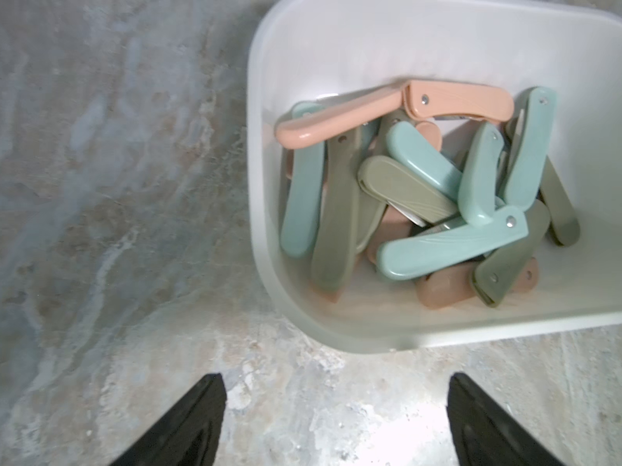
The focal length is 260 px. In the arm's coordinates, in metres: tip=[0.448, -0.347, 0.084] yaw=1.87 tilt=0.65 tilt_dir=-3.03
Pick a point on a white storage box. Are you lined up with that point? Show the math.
White storage box: pixel (326, 47)
Spot straight below the gripper: (316, 341)
Error right in the picture: about 0.001 m
Error up in the picture: about 0.165 m
Picture right, in the arm's axes = (cos(yaw), sin(yaw)) = (cos(1.87), sin(1.87)) = (-0.295, 0.956)
Picture up, in the arm's axes = (-sin(yaw), cos(yaw)) = (-0.956, -0.295)
Move = error right * picture right + error up * picture up = 0.001 * (-0.295, 0.956) + 0.165 * (-0.956, -0.295) = (-0.158, -0.048) m
Goal = tip + move = (0.448, -0.347) + (-0.158, -0.048) = (0.290, -0.395) m
Distance to move = sqrt((-0.158)^2 + (-0.048)^2) = 0.165 m
Lined up (within 0.02 m)? 0.165 >= 0.02, so no
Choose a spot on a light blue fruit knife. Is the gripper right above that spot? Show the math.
Light blue fruit knife: pixel (305, 191)
Spot straight below the gripper: (316, 341)
Error right in the picture: about -0.010 m
Error up in the picture: about 0.087 m
Picture right, in the arm's axes = (cos(yaw), sin(yaw)) = (cos(1.87), sin(1.87)) = (-0.295, 0.956)
Picture up, in the arm's axes = (-sin(yaw), cos(yaw)) = (-0.956, -0.295)
Move = error right * picture right + error up * picture up = -0.010 * (-0.295, 0.956) + 0.087 * (-0.956, -0.295) = (-0.080, -0.035) m
Goal = tip + move = (0.448, -0.347) + (-0.080, -0.035) = (0.368, -0.382) m
Distance to move = sqrt((-0.080)^2 + (-0.035)^2) = 0.087 m
Lined up (within 0.02 m)? 0.087 >= 0.02, so no
